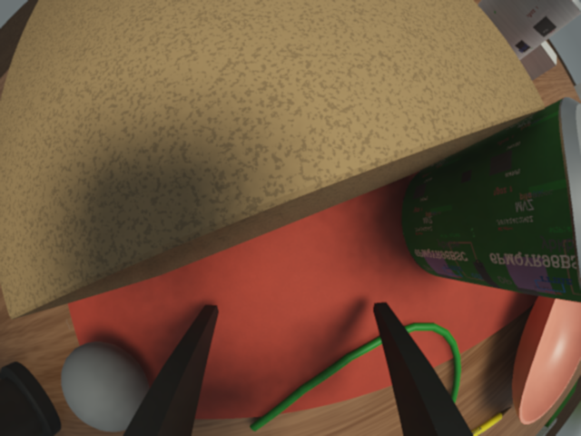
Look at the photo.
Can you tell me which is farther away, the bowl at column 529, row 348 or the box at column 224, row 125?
The bowl
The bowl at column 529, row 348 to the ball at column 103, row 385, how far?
About 27.5 centimetres
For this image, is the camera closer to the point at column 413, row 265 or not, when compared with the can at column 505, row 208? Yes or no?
No
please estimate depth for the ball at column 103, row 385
About 7.5 centimetres
